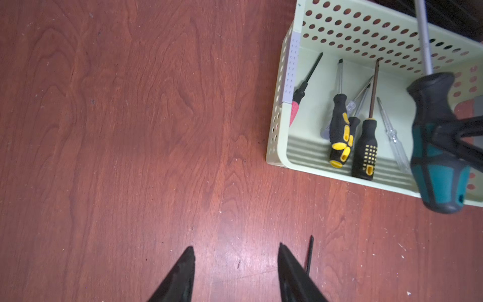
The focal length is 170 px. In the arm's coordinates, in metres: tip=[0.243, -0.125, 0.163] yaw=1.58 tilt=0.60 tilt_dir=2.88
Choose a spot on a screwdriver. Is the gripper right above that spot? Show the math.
Screwdriver: pixel (299, 93)
Spot straight below the gripper: (219, 202)
Gap right in the image ≈ 0.122 m
Gap up in the image ≈ 0.154 m
Image right, in the arm's axes = (cos(yaw), sin(yaw)) = (cos(1.58), sin(1.58)) = (-0.009, 1.000)
Image up, in the arm's axes = (-sin(yaw), cos(yaw)) = (-1.000, -0.009)
Move = gap right × image right + gap up × image up = 0.122 × (-0.009, 1.000) + 0.154 × (-1.000, -0.009) = (-0.155, 0.121) m
New position = tip + move = (0.243, -0.125) + (-0.155, 0.121) = (0.088, -0.004) m
Length of the move = √((-0.155)² + 0.121²) = 0.197 m
Lined up (within 0.02 m)? 0.197 ≥ 0.02, so no
